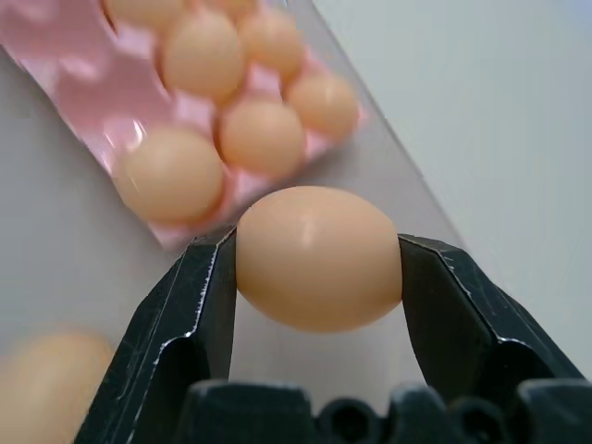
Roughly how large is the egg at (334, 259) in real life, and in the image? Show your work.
Real span: about 4.3 cm
Edges: (236, 259), (400, 259)
Span in pixels = 400 - 236 = 164 px
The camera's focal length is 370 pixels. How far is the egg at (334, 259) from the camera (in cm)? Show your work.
Distance from the camera = focal length * real span / span in pixels = 370 * 4.3 / 164 = 9.7 cm
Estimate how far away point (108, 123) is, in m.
0.155
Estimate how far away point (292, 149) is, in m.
0.168
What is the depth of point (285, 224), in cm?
9.3
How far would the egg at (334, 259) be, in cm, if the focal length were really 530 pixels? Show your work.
Distance from the camera = focal length * real span / span in pixels = 530 * 4.3 / 164 = 13.9 cm
